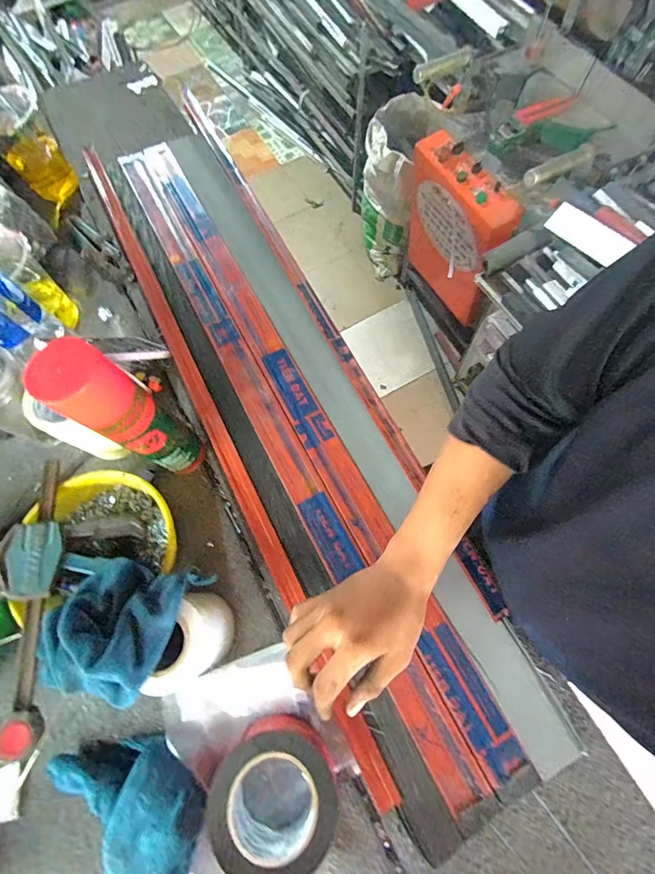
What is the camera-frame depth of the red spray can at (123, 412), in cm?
42.4
